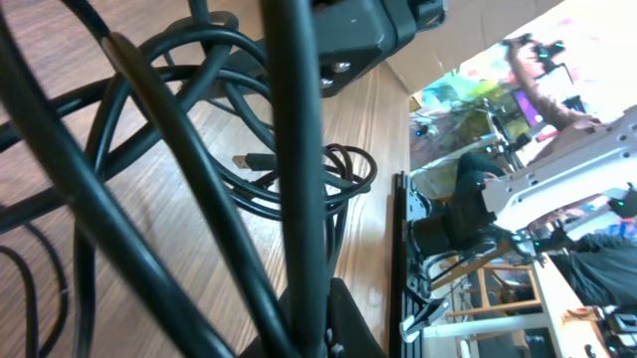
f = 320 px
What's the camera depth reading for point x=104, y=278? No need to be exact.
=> 216 mm
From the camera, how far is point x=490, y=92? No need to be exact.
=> 2281 mm
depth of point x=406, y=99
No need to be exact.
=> 871 mm
